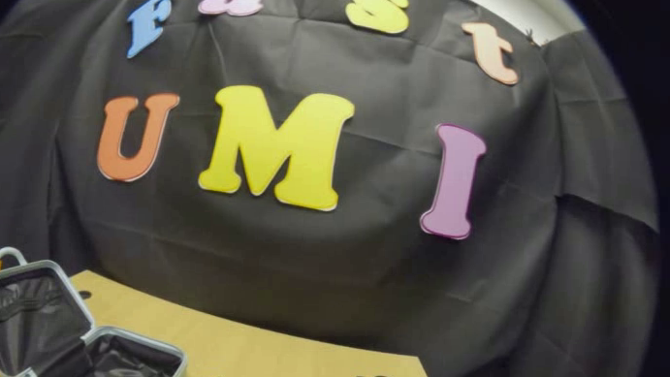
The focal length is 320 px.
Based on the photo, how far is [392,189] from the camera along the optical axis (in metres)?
0.72

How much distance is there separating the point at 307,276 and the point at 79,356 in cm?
55.5

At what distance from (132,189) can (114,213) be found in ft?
0.36

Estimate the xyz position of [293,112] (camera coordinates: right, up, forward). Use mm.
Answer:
(-97, 221, 753)

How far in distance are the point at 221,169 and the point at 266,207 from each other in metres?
0.17

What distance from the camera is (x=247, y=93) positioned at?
76.3 cm

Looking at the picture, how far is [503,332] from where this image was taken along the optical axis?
2.310 feet

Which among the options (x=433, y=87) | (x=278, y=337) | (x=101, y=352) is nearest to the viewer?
(x=101, y=352)

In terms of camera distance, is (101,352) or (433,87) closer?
(101,352)

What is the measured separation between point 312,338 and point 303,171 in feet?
1.59

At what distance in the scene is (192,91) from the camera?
79.3 cm

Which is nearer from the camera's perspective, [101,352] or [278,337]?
[101,352]

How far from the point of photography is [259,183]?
0.73 m

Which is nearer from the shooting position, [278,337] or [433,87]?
[278,337]

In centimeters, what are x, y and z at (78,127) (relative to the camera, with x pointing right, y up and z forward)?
(-88.6, 32.8, 80.1)

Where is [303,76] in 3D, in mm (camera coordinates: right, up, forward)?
(-69, 345, 765)

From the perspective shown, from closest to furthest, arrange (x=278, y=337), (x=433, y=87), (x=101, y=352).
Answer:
(x=101, y=352) < (x=278, y=337) < (x=433, y=87)

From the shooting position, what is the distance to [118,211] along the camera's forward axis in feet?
2.50

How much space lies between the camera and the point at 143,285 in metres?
0.74

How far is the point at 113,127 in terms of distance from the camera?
0.79 meters

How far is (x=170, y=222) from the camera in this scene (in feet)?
2.44

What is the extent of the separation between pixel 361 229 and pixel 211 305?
18.21 inches

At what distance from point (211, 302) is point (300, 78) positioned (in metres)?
0.72
